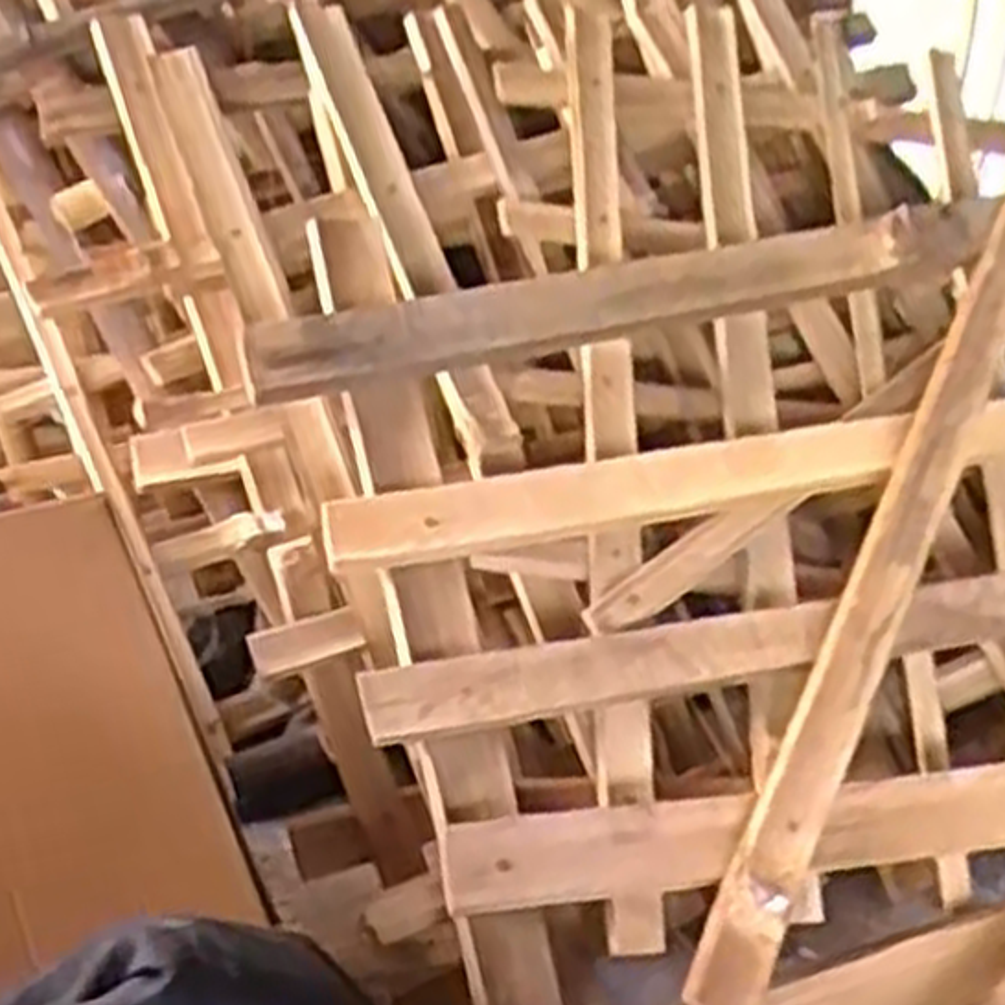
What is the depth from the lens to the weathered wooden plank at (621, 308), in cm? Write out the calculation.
Edges: (248, 366), (917, 250)
True size across the line of sight ≈ 34.6 cm
Size in pixels = sqrt((917 - 248)^2 + (366 - 250)^2) = 679 px
Focal length ≈ 1450 px
Distance = focal length * true size / size in pixels = 1450 * 34.6 / 679 = 73.9 cm
